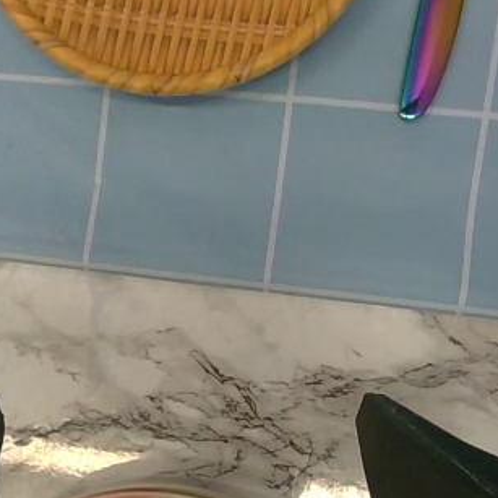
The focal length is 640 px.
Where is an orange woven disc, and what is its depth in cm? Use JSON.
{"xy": [145, 13], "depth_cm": 26.8}
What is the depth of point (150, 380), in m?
0.299
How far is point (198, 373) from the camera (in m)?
0.296
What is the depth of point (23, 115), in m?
0.293
